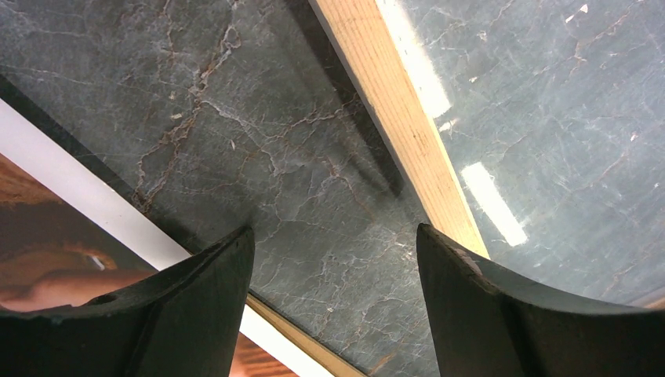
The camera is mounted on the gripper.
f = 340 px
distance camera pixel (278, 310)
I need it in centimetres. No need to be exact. Around 18 cm
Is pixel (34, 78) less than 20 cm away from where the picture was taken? Yes
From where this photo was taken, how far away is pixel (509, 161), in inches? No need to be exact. Around 6 in
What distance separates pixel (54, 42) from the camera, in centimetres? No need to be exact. Around 10 cm
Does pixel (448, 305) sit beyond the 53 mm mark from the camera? Yes
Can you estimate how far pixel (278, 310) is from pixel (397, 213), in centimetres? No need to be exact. Around 8 cm
